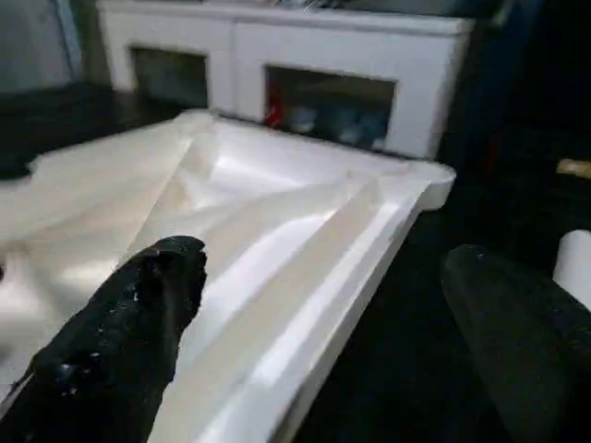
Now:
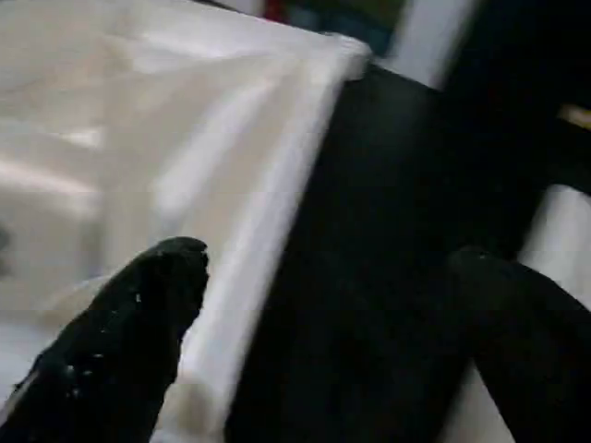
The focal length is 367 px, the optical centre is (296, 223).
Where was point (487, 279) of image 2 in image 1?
on the gripper
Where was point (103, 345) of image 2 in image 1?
on the gripper
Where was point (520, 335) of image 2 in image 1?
on the gripper
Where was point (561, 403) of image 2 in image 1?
on the gripper
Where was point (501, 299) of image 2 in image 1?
on the gripper
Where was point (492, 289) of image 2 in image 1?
on the gripper
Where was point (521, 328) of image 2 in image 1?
on the gripper
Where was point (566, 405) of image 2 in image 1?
on the gripper
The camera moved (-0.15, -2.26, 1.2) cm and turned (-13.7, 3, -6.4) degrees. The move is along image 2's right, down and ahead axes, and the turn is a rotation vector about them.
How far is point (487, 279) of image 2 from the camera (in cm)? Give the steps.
Same point in image 1: it moves with the camera, so can't triangulate
Depth ≈ 8.1 cm
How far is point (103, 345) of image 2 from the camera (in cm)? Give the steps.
Same point in image 1: it moves with the camera, so can't triangulate
Depth ≈ 5.7 cm
